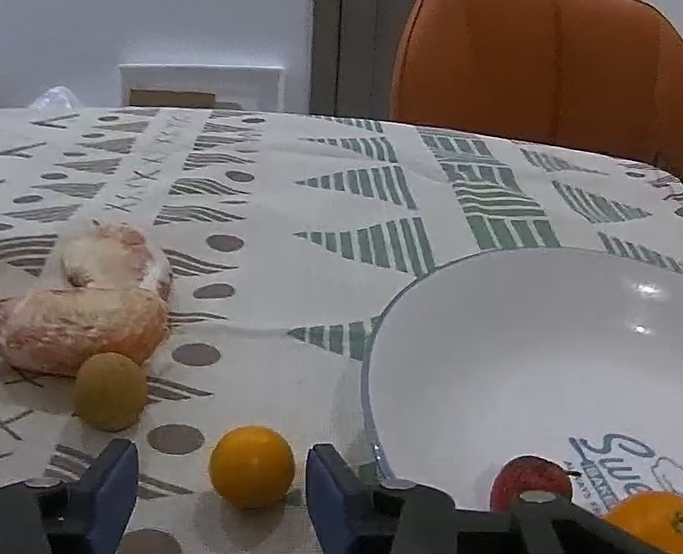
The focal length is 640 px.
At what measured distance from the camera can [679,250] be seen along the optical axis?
1.233 ft

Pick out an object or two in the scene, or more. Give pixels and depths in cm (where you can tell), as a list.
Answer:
- orange (661, 531)
- white bowl (593, 286): 25.7 cm
- red fruit (529, 482)

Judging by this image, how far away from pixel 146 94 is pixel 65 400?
1612 millimetres

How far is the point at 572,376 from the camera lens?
239 millimetres

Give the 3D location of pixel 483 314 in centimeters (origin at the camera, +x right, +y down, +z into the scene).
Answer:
(5.4, 1.3, 23.8)

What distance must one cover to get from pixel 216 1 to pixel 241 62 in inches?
7.19

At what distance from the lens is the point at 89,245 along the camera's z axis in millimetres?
285

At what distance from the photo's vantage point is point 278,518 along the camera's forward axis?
17.6 cm

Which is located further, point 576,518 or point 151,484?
point 151,484

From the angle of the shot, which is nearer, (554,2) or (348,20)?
(554,2)

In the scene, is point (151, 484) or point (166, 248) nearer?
point (151, 484)

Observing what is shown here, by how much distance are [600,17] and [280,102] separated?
106.1 cm

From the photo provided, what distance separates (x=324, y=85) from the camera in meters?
1.686

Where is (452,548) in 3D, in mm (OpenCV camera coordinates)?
(15, 34, 77)

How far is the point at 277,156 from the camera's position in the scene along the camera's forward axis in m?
0.437

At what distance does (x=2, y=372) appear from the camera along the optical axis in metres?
0.216

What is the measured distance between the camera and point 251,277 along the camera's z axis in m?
0.293

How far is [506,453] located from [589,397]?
0.051 meters
